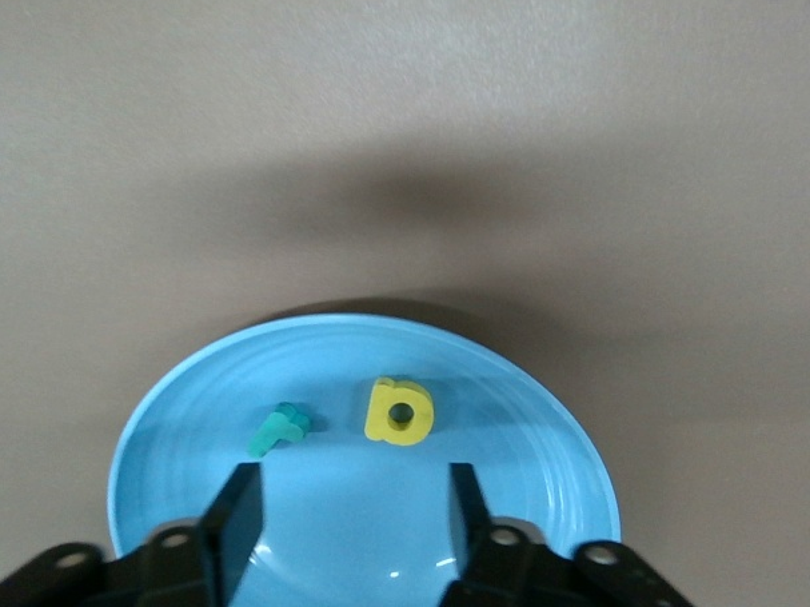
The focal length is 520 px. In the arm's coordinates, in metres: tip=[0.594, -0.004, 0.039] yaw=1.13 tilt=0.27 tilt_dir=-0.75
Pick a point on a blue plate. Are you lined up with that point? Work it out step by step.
Blue plate: at (354, 534)
Where the gripper would land: (366, 427)
Gap right in the picture ≈ -0.008 m
Gap up in the picture ≈ -0.057 m
Picture right, in the arm's axes = (cos(yaw), sin(yaw)) = (cos(1.13), sin(1.13)) = (0.427, 0.904)
Picture up, in the arm's axes = (-sin(yaw), cos(yaw)) = (-0.904, 0.427)
Move = gap right · picture right + gap up · picture up = -0.008 · (0.427, 0.904) + (-0.057) · (-0.904, 0.427) = (0.048, -0.032) m
New position = tip + move = (0.594, -0.004) + (0.048, -0.032) = (0.642, -0.036) m
Distance to move = √(0.048² + (-0.032)²) = 0.058 m
Lined up (within 0.02 m)? 0.058 ≥ 0.02, so no
